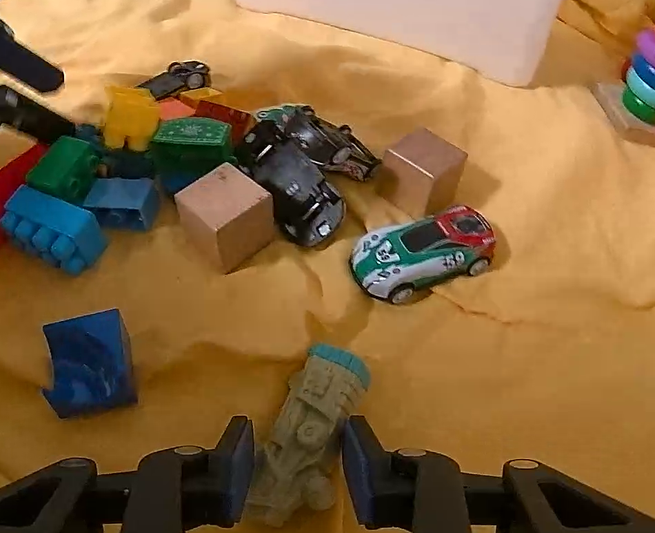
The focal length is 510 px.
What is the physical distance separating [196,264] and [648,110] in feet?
0.985

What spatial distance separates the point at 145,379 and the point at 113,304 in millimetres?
38

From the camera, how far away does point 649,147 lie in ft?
0.938

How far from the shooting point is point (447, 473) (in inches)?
3.50

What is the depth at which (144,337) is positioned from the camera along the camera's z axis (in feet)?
0.586

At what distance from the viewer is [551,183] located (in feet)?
0.794

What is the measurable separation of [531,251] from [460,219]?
38 mm

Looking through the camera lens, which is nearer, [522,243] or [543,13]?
[522,243]

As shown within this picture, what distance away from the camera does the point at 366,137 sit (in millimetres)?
257

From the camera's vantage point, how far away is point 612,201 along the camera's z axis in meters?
0.241

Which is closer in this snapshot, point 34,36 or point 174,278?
point 174,278

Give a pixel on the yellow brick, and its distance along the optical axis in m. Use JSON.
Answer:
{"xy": [129, 118], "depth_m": 0.206}

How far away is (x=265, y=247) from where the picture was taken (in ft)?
0.682

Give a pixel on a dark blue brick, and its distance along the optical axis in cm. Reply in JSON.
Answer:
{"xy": [90, 364], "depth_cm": 15.7}

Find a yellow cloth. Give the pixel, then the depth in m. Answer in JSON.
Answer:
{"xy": [544, 370], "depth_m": 0.178}

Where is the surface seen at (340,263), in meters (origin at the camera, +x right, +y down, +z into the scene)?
(0.005, -0.001, 0.205)

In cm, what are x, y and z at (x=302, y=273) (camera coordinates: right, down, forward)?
(-1.0, 0.3, 20.0)

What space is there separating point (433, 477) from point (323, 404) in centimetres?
6.9

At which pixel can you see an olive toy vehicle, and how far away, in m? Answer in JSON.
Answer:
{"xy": [310, 433], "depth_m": 0.147}

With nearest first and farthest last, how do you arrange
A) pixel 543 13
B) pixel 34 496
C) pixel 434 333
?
pixel 34 496 → pixel 434 333 → pixel 543 13

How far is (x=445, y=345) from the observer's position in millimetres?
185
